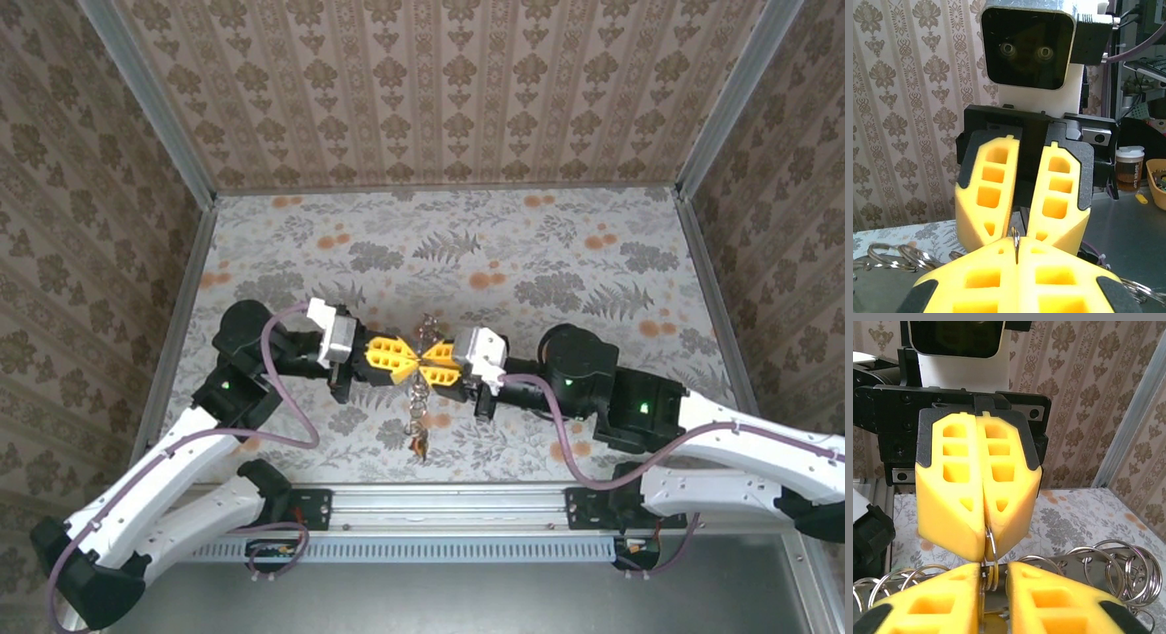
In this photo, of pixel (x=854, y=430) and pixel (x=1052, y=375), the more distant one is pixel (x=1052, y=375).
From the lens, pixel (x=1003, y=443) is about 4 in away.
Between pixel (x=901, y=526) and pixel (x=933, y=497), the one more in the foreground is pixel (x=933, y=497).
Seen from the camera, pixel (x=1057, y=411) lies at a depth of 30 in.
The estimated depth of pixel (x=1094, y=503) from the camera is 32 in.
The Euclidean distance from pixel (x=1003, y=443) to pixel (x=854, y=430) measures 25 in.
